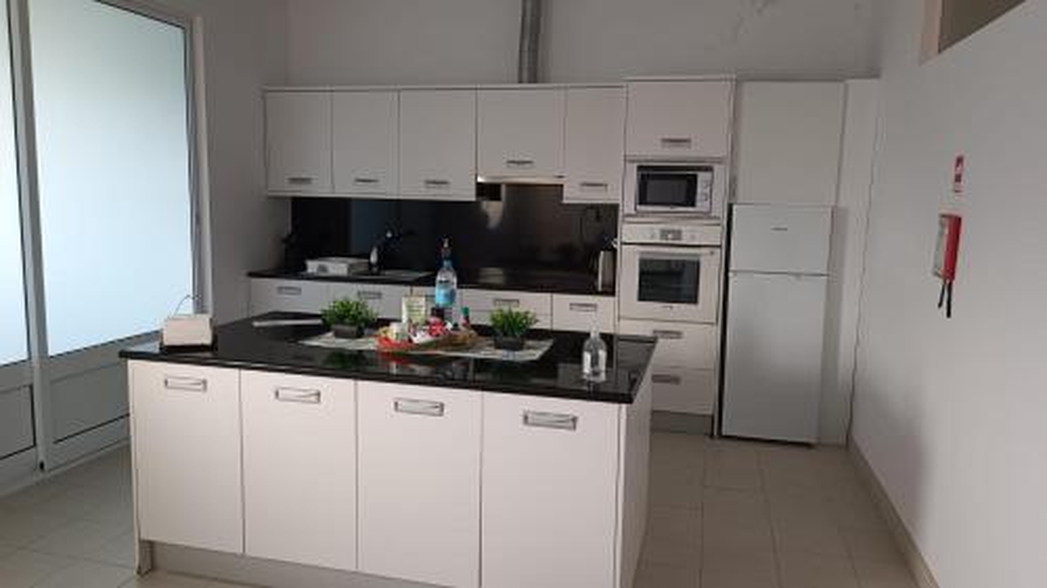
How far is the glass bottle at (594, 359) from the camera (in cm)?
240.6
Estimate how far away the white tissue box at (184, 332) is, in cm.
267.6
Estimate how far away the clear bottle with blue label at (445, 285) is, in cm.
302.9
